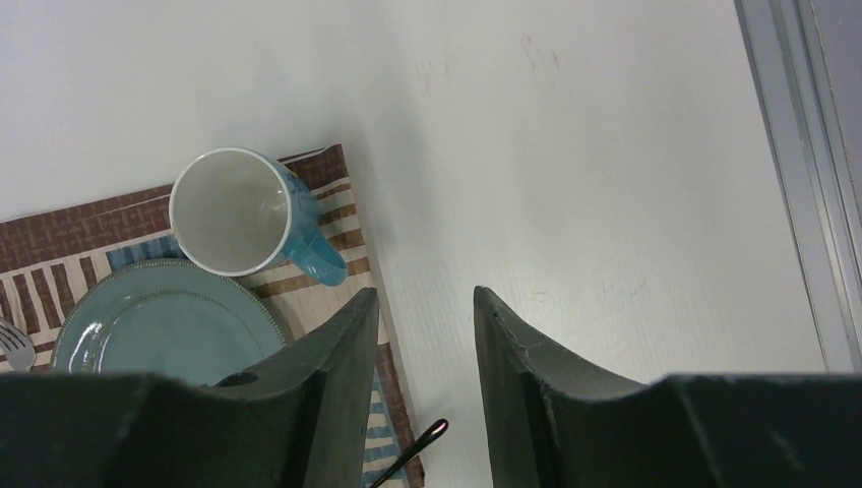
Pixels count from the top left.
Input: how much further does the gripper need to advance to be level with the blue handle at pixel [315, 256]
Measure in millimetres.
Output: 97
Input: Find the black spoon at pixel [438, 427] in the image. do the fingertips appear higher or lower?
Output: higher
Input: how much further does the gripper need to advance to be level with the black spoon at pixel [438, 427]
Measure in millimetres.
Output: 34
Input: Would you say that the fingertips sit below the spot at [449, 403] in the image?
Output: no
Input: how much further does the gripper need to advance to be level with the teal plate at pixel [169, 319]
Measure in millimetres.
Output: 108
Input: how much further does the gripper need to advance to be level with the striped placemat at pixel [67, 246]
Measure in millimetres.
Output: 165
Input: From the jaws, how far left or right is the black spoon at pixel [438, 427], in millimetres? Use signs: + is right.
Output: +10
